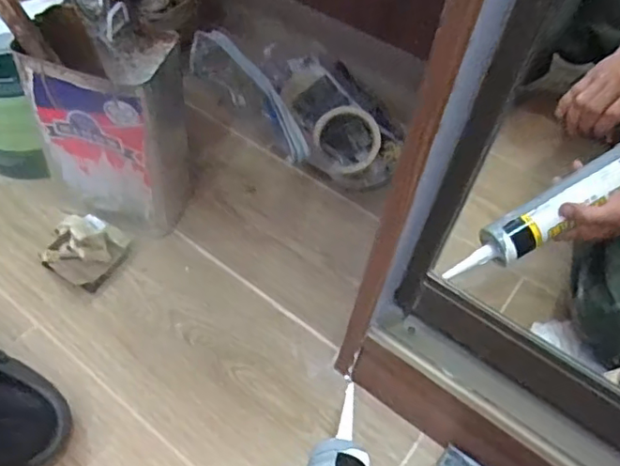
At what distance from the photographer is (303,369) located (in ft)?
2.136

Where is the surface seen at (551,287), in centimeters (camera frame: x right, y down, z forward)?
(31.4, 7.1, 76.7)

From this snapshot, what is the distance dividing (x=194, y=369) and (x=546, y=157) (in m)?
0.658

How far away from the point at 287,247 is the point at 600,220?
0.368m

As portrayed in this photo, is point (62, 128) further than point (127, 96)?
Yes

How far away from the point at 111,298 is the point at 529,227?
495 millimetres

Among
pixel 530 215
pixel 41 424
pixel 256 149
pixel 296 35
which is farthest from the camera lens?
pixel 296 35

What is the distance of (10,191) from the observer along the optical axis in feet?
2.542

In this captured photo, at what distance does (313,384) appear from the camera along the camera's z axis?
25.24 inches

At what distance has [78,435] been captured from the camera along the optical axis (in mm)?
575

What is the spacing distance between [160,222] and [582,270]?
518 millimetres

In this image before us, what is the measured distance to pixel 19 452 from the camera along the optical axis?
0.503 m

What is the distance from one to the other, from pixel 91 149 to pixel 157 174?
0.077 m

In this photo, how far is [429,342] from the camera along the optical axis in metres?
0.572

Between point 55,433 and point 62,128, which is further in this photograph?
point 62,128

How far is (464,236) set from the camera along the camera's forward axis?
813 millimetres

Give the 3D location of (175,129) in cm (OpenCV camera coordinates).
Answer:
(-15.8, -12.2, 67.5)

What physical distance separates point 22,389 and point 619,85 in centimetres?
75.6

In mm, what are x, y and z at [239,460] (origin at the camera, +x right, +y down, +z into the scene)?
(-71, 230, 582)

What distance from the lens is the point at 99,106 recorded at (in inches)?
23.01

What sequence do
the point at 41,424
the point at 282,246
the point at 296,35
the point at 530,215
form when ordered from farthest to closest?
the point at 296,35, the point at 282,246, the point at 530,215, the point at 41,424

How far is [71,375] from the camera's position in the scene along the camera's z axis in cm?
61.4

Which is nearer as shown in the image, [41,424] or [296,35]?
[41,424]
